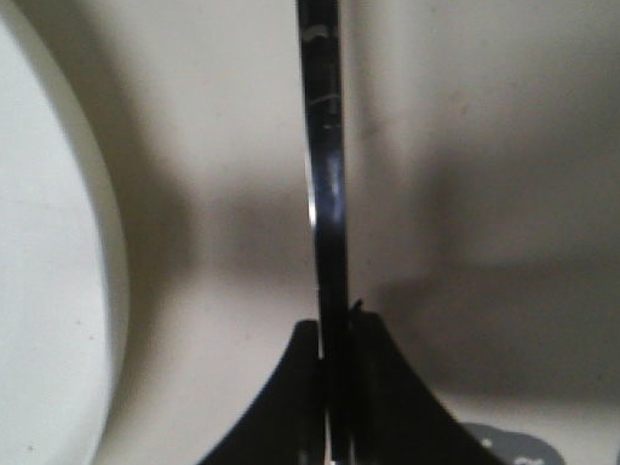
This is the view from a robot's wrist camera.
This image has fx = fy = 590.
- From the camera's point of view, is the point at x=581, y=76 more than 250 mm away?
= No.
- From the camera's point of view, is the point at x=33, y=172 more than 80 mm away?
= Yes.
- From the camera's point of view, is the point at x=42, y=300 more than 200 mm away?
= No.
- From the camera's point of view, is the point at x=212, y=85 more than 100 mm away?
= Yes.
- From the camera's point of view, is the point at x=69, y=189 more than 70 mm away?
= Yes.
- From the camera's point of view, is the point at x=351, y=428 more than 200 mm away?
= No.
